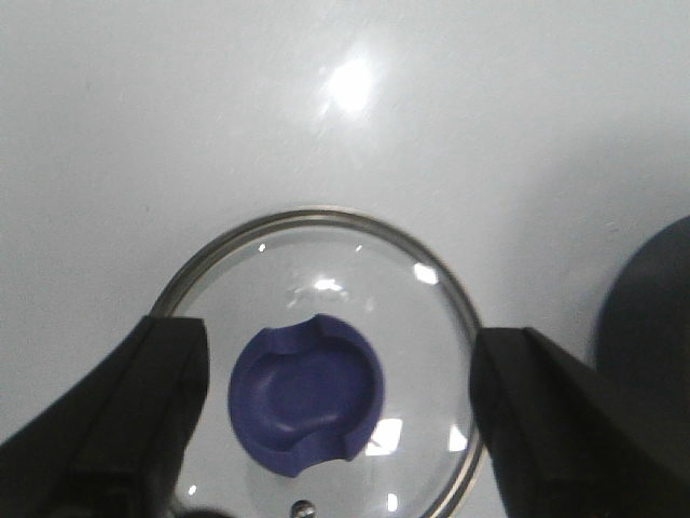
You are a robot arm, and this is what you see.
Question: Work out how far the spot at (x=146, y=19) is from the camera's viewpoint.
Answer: 30.0 cm

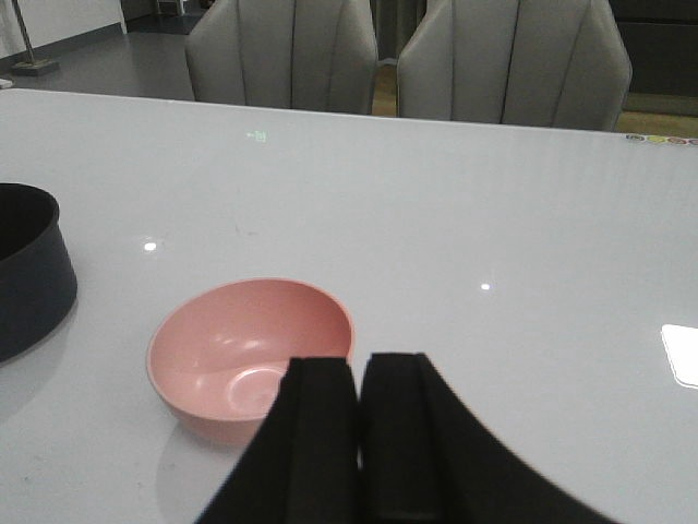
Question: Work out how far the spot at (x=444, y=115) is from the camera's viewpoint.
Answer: 118.4 cm

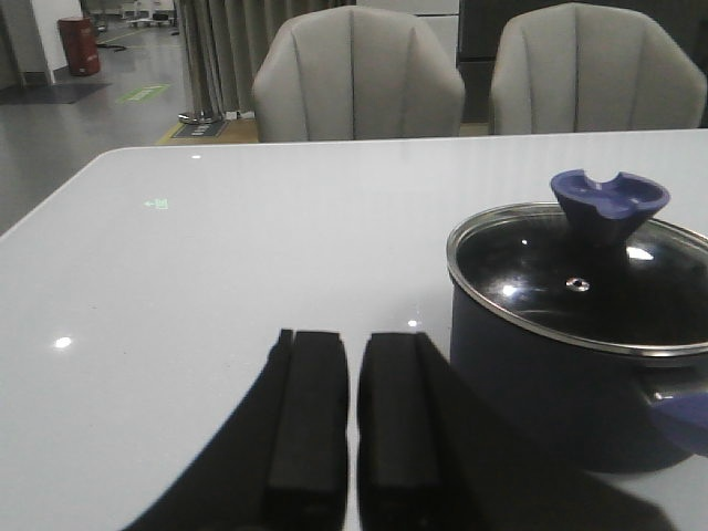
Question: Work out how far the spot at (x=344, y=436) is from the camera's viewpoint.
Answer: 8.2 cm

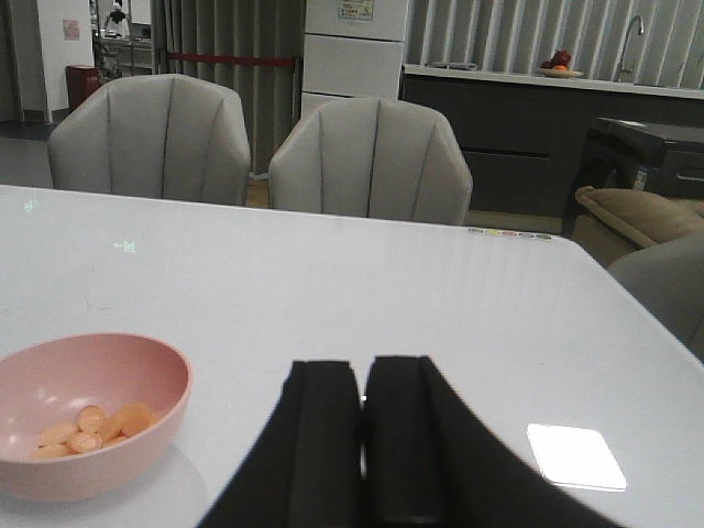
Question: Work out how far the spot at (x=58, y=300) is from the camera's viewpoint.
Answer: 55.6 cm

